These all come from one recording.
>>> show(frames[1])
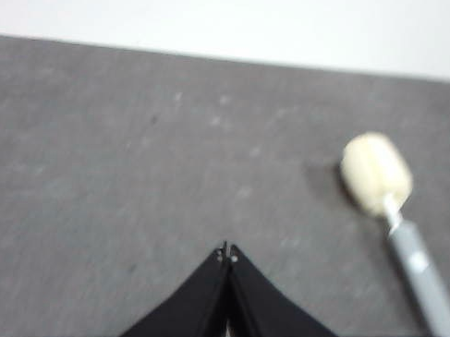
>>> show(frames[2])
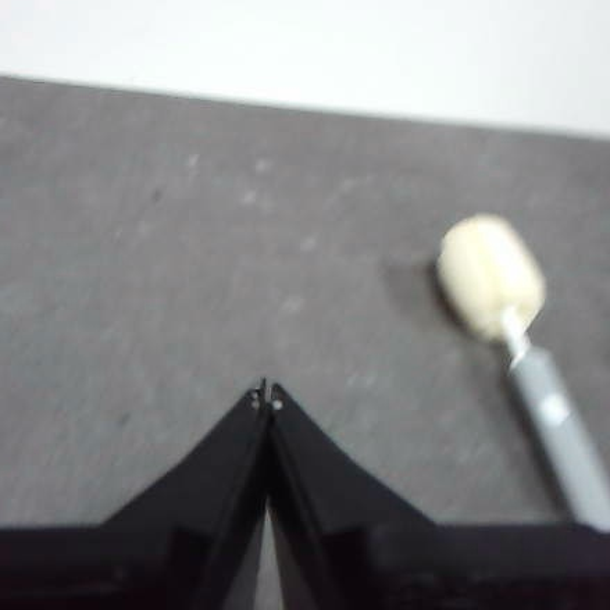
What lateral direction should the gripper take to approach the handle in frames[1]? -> right
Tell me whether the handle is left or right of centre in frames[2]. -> right
